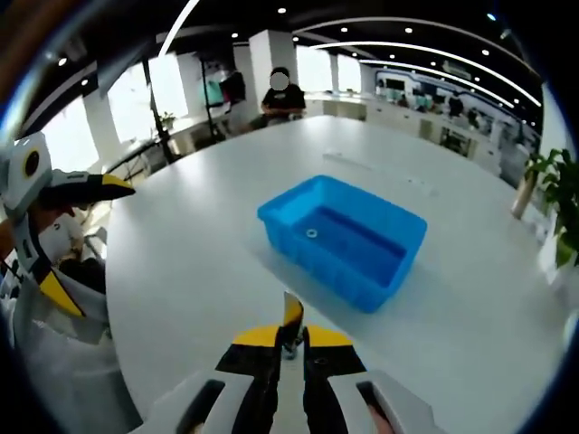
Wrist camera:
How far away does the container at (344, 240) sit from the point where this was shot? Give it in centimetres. Roughly 24.5 cm from the viewpoint.
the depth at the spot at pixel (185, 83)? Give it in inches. Close to 96.2 in.
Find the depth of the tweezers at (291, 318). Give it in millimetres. 87 mm.
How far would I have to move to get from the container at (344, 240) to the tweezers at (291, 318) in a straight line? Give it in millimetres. It comes to 175 mm.
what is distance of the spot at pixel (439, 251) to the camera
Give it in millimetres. Looks like 215 mm.
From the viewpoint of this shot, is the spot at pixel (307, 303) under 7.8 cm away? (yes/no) no
